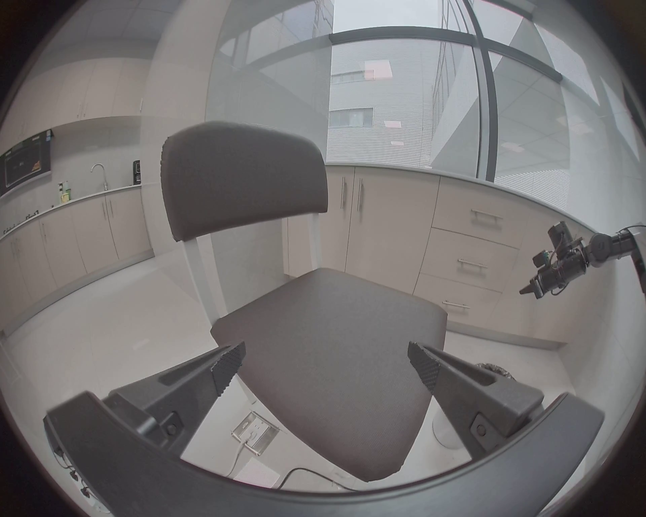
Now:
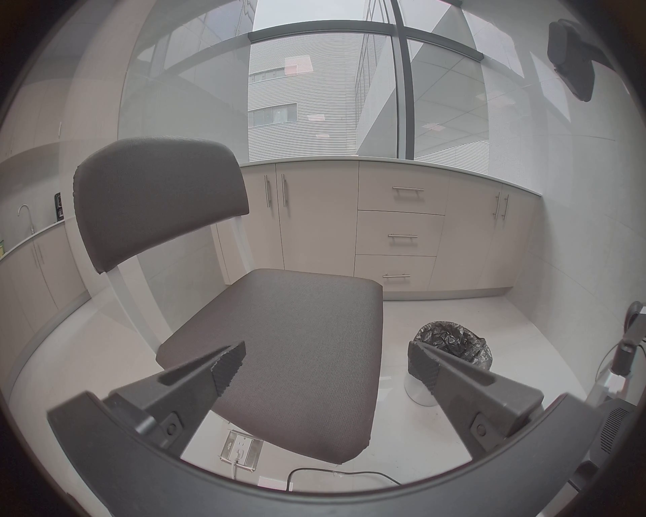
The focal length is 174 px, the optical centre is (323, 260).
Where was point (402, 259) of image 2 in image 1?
[467, 287]
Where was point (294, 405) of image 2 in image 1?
[342, 414]
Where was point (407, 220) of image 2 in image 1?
[480, 247]
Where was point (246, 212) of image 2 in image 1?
[324, 210]
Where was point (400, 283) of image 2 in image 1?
[458, 313]
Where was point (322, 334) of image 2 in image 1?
[383, 350]
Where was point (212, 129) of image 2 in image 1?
[294, 126]
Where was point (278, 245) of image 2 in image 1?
[343, 248]
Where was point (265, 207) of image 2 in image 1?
[338, 208]
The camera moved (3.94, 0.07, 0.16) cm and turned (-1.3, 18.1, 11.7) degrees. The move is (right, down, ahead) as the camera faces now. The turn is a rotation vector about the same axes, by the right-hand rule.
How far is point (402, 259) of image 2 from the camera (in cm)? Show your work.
Same point in image 1: (467, 287)
Lens distortion: too large to triangulate
Depth by eye: about 86.7 cm
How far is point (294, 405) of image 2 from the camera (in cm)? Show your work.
Same point in image 1: (342, 414)
Lens distortion: too large to triangulate
Depth by eye: about 16.3 cm
